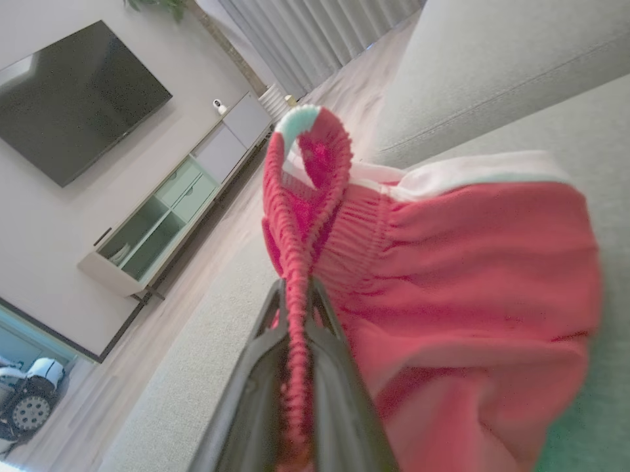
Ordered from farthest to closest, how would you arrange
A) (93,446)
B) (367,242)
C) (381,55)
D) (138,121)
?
(381,55), (138,121), (93,446), (367,242)

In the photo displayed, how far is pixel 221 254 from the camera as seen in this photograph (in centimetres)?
182.3

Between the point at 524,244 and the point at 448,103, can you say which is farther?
the point at 448,103

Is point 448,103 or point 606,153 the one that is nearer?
point 606,153

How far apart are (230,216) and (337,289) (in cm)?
227.7

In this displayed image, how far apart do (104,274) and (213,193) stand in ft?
3.115

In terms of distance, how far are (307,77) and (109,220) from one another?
2.694 metres

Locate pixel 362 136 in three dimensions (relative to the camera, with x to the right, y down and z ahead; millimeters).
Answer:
(230, -484, 1642)

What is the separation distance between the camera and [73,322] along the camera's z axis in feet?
6.053

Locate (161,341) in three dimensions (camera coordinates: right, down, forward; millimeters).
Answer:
(-761, 523, 1513)

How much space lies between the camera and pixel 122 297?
2066mm

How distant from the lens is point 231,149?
2.680m

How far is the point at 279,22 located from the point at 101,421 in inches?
148.10

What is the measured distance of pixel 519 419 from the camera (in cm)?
10.7

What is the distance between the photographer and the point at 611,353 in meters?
0.118

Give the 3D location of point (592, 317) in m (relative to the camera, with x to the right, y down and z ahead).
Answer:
(0.098, 0.029, 0.115)

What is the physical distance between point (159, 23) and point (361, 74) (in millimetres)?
1792

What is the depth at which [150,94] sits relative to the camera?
250.3 centimetres

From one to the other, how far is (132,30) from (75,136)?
1157 mm

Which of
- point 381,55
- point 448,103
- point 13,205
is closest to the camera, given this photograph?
point 448,103

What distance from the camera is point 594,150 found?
7.68 inches

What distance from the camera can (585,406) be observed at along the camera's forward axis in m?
0.112
